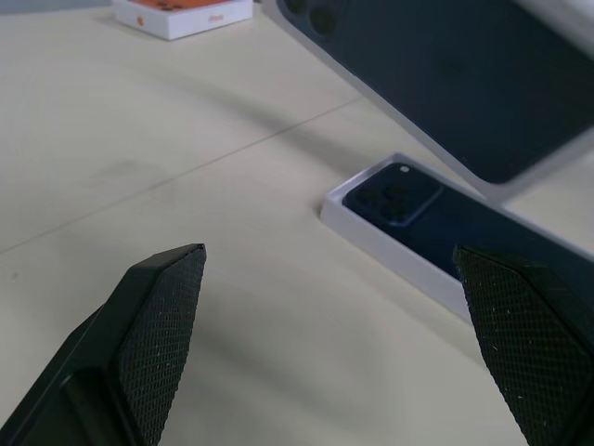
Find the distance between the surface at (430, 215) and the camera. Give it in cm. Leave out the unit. 20.6
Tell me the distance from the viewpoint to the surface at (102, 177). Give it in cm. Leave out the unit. 23.2
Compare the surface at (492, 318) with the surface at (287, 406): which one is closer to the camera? surface at (492, 318)
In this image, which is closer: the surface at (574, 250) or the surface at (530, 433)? surface at (530, 433)
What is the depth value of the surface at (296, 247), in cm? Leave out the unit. 20.6
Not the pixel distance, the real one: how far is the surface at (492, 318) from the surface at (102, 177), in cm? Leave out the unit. 23.1
